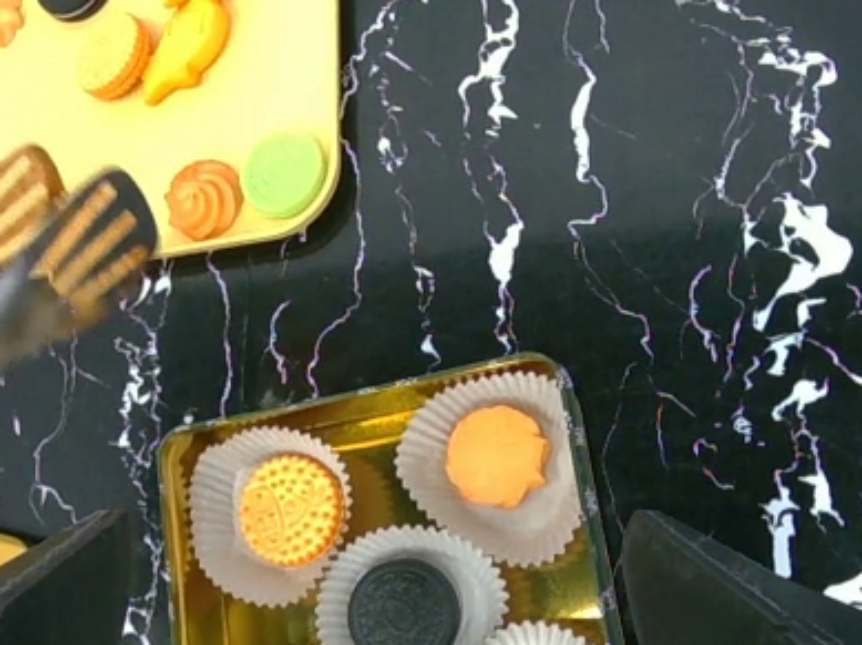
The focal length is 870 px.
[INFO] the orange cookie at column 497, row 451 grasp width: 3.8 centimeters
